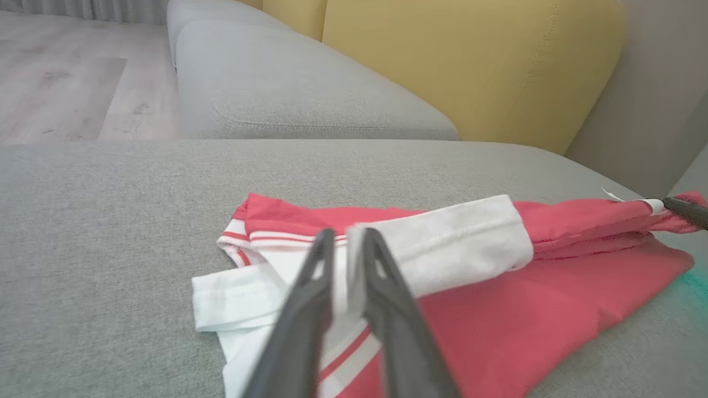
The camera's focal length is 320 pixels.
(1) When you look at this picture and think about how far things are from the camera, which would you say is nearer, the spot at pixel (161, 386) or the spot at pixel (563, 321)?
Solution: spot at pixel (161, 386)
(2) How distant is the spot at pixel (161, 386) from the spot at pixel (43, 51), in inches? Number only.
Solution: 93
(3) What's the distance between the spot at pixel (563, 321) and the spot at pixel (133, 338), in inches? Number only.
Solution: 9
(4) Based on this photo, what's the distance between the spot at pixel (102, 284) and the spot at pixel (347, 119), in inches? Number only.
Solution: 20
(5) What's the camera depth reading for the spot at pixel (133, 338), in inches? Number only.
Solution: 6
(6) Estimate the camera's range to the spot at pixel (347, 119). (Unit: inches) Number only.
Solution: 24
